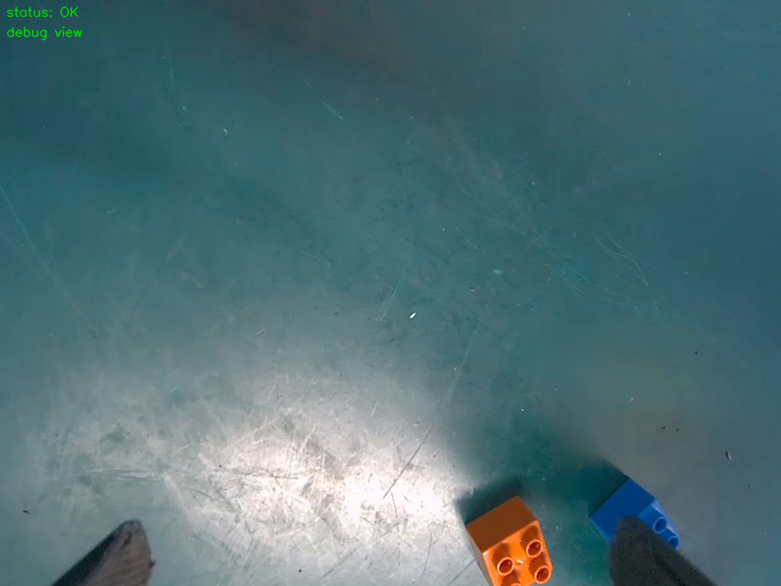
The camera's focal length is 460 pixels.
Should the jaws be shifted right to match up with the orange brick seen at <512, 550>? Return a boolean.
True
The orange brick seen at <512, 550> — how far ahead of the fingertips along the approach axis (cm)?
7.6 cm
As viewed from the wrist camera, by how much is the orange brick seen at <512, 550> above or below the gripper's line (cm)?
13.3 cm down
